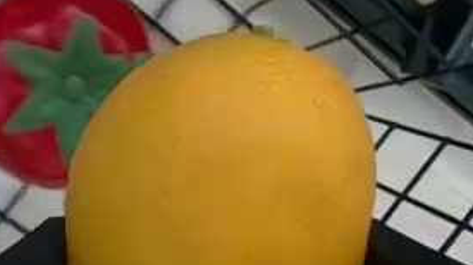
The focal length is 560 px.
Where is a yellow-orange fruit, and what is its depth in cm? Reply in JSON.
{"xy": [224, 193], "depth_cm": 8.1}
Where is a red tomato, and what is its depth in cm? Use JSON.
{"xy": [43, 80], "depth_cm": 16.6}
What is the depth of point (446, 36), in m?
0.228
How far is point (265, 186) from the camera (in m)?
0.081
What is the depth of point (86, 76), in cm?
16.9
